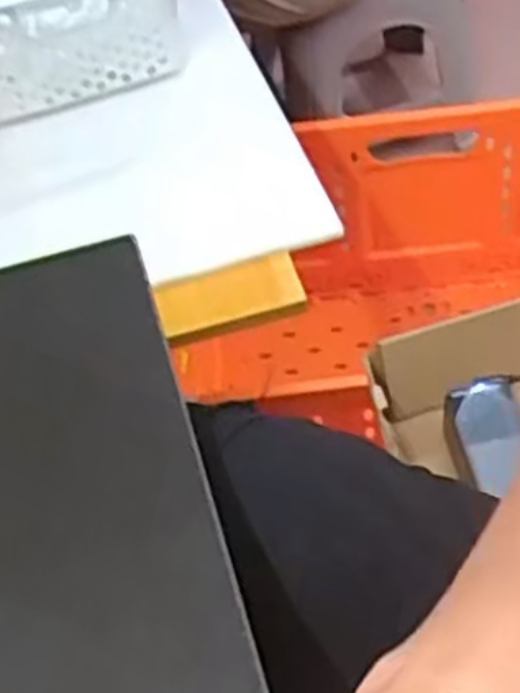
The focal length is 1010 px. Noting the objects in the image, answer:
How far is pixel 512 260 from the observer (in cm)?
141.3

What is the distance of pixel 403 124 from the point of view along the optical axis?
124.5 centimetres

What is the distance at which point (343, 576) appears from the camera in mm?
370

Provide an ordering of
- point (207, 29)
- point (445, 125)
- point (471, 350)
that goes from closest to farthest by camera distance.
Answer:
point (471, 350) < point (207, 29) < point (445, 125)

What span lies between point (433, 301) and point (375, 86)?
1.693ft

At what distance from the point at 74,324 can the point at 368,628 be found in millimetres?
171

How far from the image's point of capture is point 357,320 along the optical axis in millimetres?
1406

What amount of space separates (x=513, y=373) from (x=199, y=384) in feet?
2.00

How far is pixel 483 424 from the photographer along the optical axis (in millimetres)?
774

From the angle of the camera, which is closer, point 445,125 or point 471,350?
point 471,350

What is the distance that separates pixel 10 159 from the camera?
889mm

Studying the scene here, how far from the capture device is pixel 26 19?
2.841 ft

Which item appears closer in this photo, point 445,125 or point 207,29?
point 207,29

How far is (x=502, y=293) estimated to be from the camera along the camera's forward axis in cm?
144.9

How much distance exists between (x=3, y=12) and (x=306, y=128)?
45.7 cm

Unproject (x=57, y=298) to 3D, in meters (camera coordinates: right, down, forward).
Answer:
(-0.081, -0.018, 0.431)

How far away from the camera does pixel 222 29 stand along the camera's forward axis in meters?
0.93

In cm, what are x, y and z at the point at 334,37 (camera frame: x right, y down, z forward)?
(10.5, -41.7, 141.6)

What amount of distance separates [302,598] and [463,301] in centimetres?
111.9

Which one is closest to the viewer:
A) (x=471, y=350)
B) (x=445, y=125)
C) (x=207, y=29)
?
(x=471, y=350)

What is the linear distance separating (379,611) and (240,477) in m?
0.07

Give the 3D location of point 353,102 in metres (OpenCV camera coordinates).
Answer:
(0.167, -0.421, 1.798)
